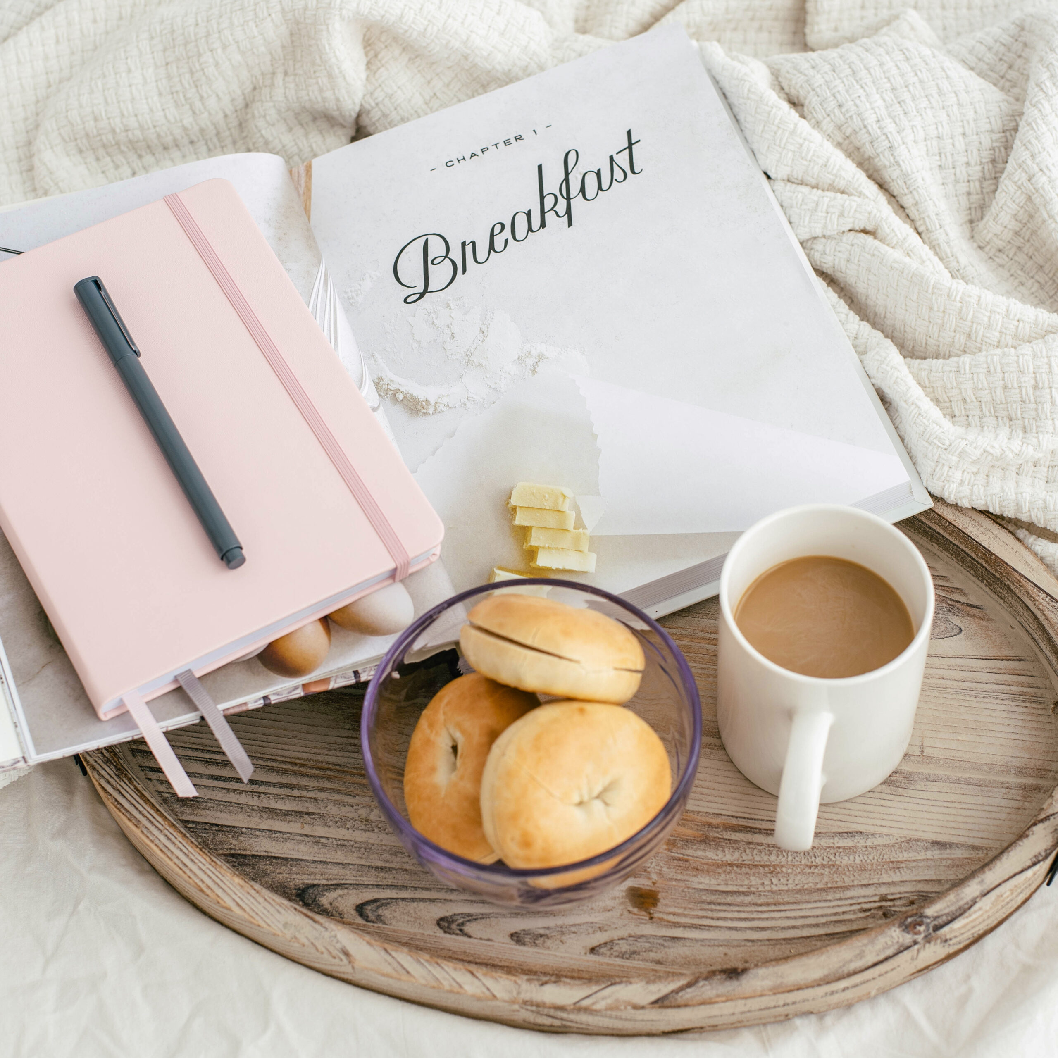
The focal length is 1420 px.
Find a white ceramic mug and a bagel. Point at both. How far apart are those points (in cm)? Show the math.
White ceramic mug: pixel (818, 710), depth ≈ 51.0 cm
Bagel: pixel (457, 762), depth ≈ 52.1 cm
Difference in the image plane ≈ 13.1 cm
Depth difference = 52.1 - 51.0 = 1.1 cm
Total distance = sqrt(difference in the image plane^2 + depth difference^2) = sqrt(13.1^2 + 1.1^2) = 13.1 cm
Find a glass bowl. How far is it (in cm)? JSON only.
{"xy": [427, 679], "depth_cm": 57.1}
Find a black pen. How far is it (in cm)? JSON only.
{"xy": [158, 417], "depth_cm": 57.5}
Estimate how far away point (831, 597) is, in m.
0.556
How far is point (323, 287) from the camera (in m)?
0.663
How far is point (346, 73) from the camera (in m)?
0.728
